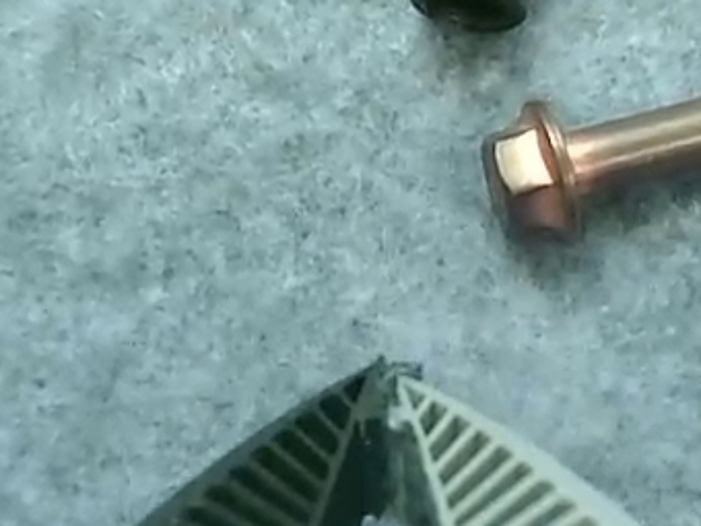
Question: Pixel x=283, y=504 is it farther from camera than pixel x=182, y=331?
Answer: No

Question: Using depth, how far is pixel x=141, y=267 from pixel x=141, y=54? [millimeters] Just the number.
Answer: 34

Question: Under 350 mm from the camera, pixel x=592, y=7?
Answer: Yes

